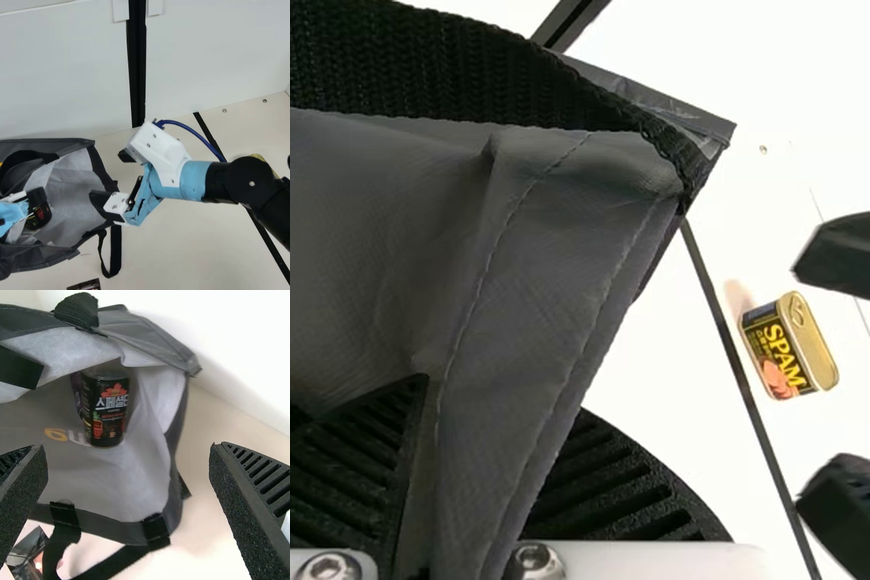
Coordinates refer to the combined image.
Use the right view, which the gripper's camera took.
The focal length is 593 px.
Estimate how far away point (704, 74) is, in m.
0.554
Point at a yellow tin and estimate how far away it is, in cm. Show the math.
Position in the image: (791, 347)
Edges: (767, 303), (807, 392)
Size in pixels = sqrt((807 - 767)^2 + (392 - 303)^2) = 98 px
True size: about 9.3 cm
Depth = focal length * true size / size in pixels = 593 * 9.3 / 98 = 56.3 cm
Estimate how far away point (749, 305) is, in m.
0.611
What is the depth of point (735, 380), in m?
0.558
